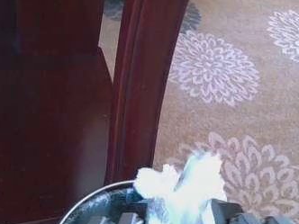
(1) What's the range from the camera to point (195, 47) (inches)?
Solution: Maybe 43 in.
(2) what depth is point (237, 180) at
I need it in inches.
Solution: About 30 in.
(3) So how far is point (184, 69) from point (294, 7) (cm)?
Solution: I get 76 cm.
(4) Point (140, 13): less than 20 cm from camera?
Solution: no
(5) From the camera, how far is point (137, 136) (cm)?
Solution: The camera is 47 cm from point (137, 136).
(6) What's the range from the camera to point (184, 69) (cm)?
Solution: The depth is 100 cm.
